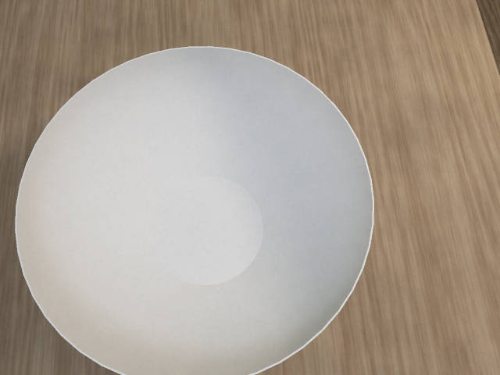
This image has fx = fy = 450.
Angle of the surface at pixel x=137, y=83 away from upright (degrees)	18
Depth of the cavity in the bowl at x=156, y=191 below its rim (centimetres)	9.3
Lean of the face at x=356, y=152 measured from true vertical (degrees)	7
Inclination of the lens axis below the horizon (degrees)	69
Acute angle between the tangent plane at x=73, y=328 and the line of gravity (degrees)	16
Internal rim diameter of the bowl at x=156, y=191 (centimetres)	25.0
